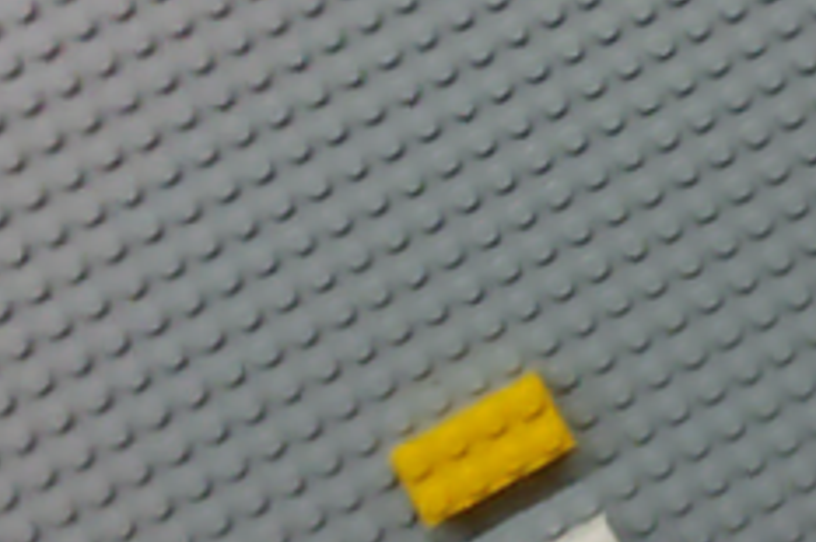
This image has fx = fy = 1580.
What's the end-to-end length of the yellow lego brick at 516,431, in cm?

roughly 3.1 cm

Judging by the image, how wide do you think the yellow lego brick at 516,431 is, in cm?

roughly 1.6 cm

